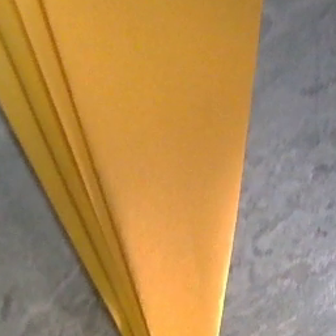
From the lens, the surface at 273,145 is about 8.3 centimetres away.
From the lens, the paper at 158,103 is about 6.8 centimetres away.
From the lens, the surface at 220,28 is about 7.1 centimetres away.
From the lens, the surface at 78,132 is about 6.3 centimetres away.
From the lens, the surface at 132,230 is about 7.0 centimetres away.
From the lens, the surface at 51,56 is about 5.9 centimetres away.
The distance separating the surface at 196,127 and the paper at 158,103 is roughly 0.7 centimetres.
